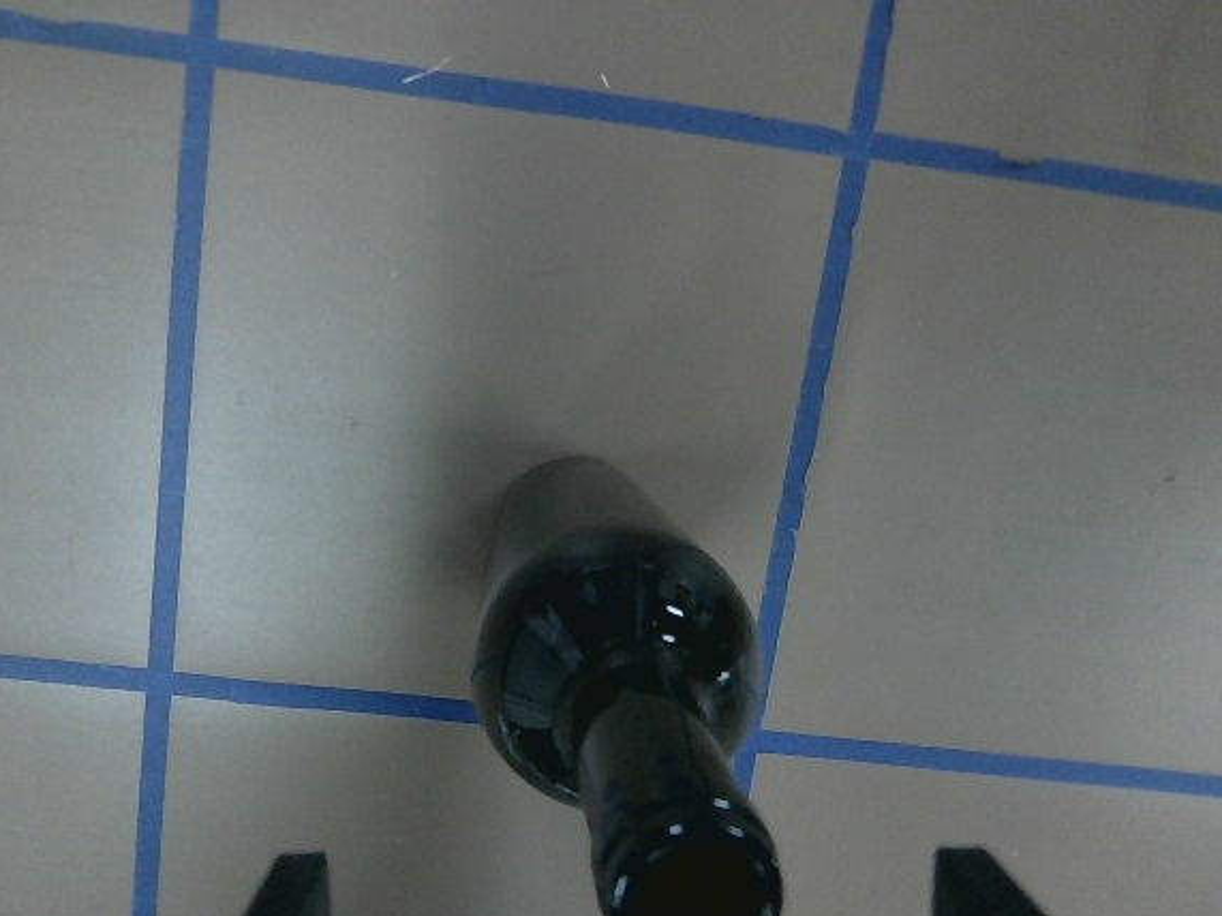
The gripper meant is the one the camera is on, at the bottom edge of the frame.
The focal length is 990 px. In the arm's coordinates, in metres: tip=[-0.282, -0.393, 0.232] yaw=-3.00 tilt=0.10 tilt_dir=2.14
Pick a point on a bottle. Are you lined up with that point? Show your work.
Bottle: pixel (619, 683)
Where the gripper would land: (624, 872)
Error right in the picture ≈ 0.005 m
Error up in the picture ≈ 0.011 m
Picture right, in the arm's axes = (cos(yaw), sin(yaw)) = (cos(-3.00), sin(-3.00)) = (-0.990, -0.141)
Picture up, in the arm's axes = (-sin(yaw), cos(yaw)) = (0.141, -0.990)
Move = error right × picture right + error up × picture up = 0.005 × (-0.990, -0.141) + 0.011 × (0.141, -0.990) = (-0.003, -0.012) m
Target = tip + move = (-0.282, -0.393) + (-0.003, -0.012) = (-0.285, -0.405) m
Distance to move = √((-0.003)² + (-0.012)²) = 0.012 m
Lined up (within 0.02 m)? 0.012 < 0.02, so yes
